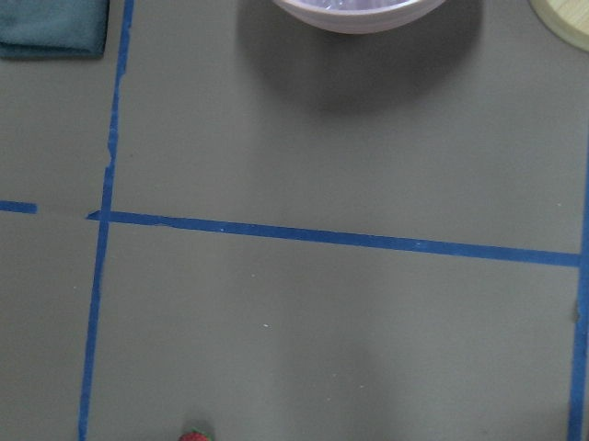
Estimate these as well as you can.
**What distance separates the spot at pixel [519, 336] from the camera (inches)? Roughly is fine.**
Depth: 13 inches.

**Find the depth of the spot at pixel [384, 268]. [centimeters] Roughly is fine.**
Roughly 35 centimeters from the viewpoint.

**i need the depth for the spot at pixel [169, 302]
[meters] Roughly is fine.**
The spot at pixel [169, 302] sits about 0.38 meters away.

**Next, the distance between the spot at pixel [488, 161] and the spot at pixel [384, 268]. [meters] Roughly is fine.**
It comes to 0.12 meters.

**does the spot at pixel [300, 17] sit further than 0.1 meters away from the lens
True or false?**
True

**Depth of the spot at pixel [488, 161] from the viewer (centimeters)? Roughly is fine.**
I'd estimate 34 centimeters.

